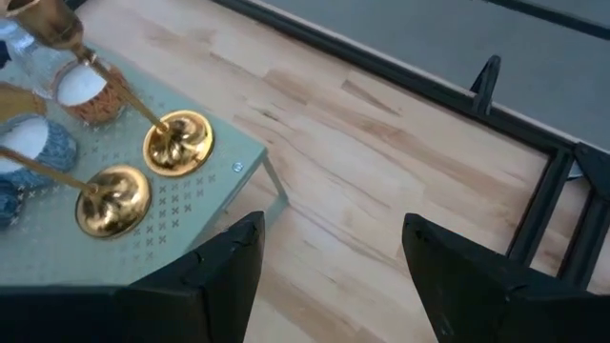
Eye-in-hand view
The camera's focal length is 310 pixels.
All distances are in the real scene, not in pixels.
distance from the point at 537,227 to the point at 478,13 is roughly 1.536 m
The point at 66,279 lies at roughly 0.248 m from the camera.
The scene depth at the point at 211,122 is 0.295 m.
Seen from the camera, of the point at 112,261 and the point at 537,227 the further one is the point at 537,227.
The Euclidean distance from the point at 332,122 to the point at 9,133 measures 0.360 m.
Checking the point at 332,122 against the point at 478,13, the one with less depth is the point at 332,122.
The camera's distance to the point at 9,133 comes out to 0.277 m.
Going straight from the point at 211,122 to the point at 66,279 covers 0.177 m.
